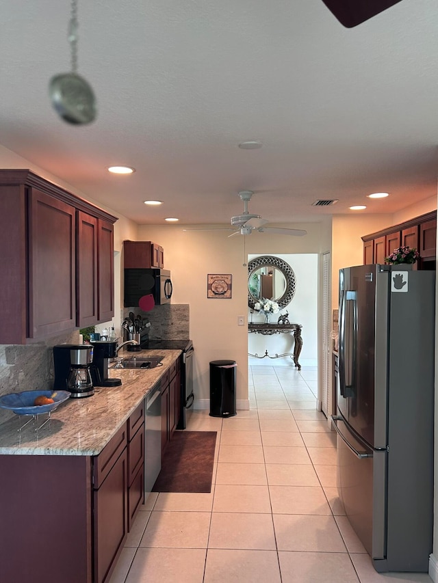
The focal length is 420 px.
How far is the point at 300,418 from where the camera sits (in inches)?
210

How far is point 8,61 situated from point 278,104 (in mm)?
1066

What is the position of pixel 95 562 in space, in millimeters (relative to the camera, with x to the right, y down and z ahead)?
(-592, 1301, 2025)

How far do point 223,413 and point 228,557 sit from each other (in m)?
2.79

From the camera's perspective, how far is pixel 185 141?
2.35 metres

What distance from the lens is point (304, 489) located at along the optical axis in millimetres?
3514

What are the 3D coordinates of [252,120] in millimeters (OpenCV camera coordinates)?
(164, -827, 2045)

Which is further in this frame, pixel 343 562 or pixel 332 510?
pixel 332 510

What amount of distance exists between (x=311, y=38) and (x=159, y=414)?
305 centimetres

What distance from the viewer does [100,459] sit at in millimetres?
2057

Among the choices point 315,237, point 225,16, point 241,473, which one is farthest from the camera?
point 315,237

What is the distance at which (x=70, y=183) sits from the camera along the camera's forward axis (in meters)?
3.37

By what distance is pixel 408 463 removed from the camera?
8.43ft

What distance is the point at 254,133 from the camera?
2.22 meters

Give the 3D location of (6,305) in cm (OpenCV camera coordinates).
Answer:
(-103, 7, 204)

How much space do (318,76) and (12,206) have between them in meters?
1.48

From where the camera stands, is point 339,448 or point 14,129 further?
point 339,448

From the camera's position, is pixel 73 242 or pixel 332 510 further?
pixel 332 510

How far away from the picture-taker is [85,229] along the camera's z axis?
2.85 m

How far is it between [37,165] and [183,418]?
10.7ft

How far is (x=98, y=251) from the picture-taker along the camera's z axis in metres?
3.10

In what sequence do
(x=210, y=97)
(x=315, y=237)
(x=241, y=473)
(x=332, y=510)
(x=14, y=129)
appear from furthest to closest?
1. (x=315, y=237)
2. (x=241, y=473)
3. (x=332, y=510)
4. (x=14, y=129)
5. (x=210, y=97)

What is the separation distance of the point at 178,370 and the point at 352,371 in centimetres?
239
